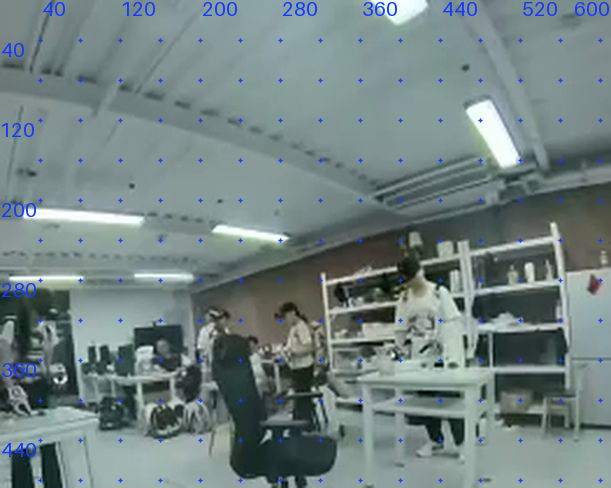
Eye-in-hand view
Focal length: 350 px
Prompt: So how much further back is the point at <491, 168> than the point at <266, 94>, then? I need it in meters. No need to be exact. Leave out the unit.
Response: 1.2

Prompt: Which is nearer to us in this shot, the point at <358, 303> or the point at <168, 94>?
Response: point at <168, 94>

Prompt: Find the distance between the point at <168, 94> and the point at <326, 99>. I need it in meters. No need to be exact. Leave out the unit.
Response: 1.2

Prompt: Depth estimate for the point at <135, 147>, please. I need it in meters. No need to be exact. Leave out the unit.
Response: 3.0

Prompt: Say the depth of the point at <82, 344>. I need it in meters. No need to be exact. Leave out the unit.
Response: 4.2

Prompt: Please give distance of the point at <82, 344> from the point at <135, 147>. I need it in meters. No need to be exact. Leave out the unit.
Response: 3.1

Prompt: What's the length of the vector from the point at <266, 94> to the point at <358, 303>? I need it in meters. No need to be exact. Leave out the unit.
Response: 3.1

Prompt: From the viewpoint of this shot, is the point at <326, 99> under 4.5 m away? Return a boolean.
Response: true

